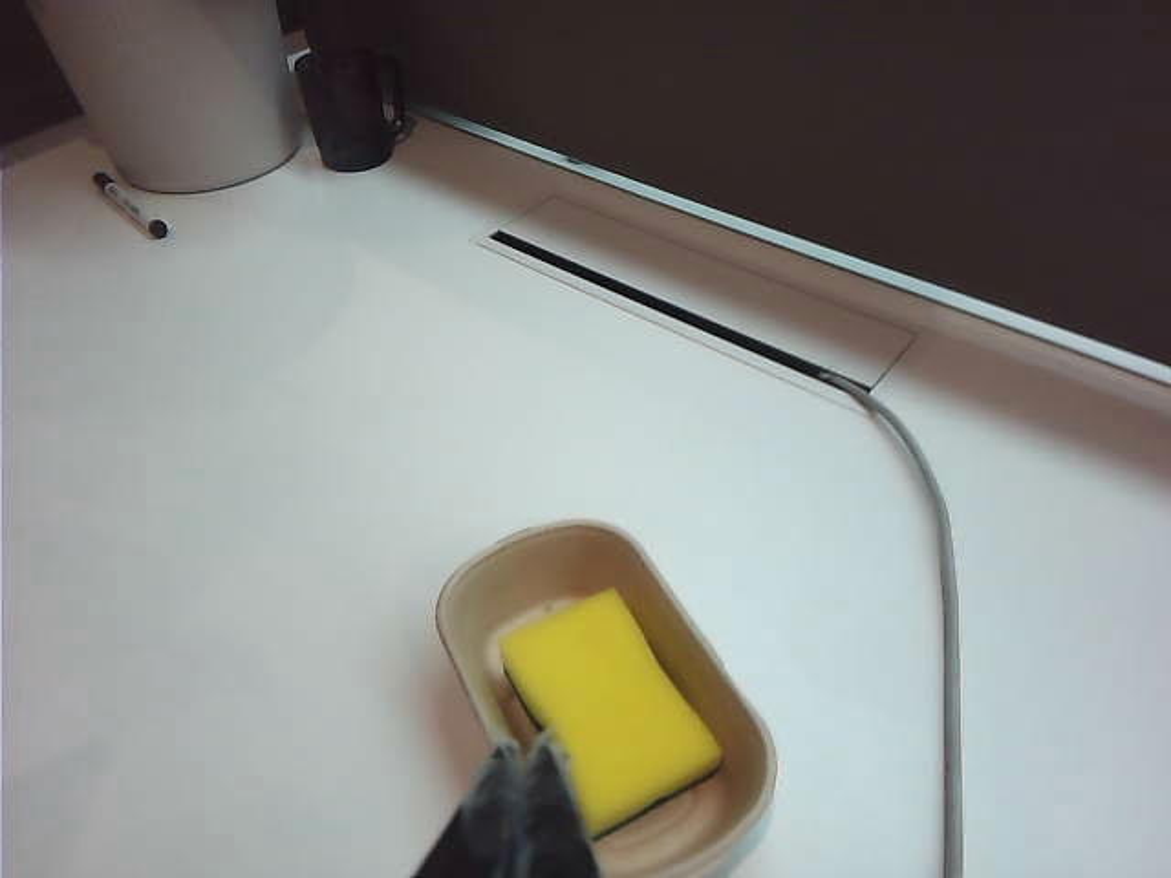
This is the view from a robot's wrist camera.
To reach where the cleaning sponge sits, must the dark cup move closer to the camera or farther from the camera?
Answer:
closer
The cleaning sponge is fixed in place; which horizontal direction should the dark cup be shifted to reach it?
Answer:
right
Is the dark cup more than 19 centimetres wide from edge to edge?
Answer:
no
